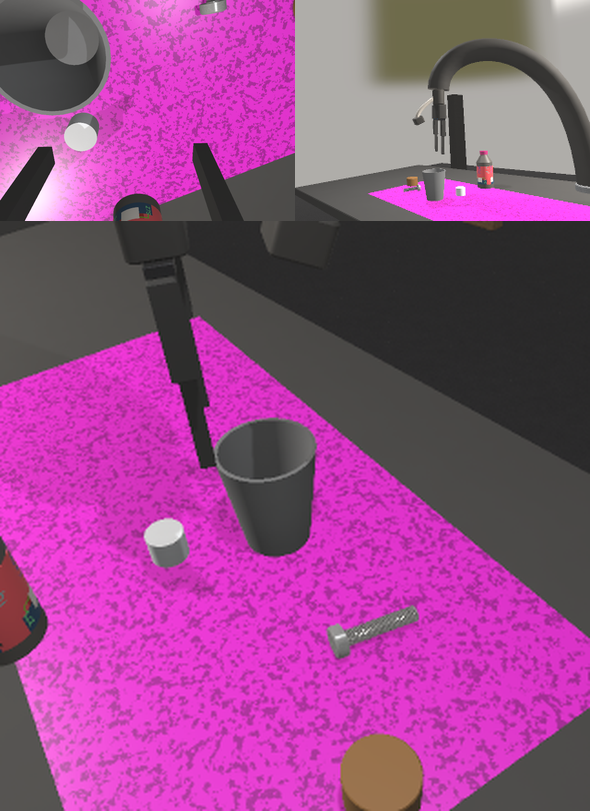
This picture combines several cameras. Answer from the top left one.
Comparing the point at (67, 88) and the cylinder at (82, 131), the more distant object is the cylinder at (82, 131).
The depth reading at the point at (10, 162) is 0.276 m.
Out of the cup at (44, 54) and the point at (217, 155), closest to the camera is the cup at (44, 54).
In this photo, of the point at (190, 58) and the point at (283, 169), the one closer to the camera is the point at (190, 58).
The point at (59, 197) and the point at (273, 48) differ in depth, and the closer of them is the point at (273, 48).
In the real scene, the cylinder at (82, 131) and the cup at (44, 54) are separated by 0.079 m, point to point.
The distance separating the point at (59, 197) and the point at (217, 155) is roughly 0.195 m.
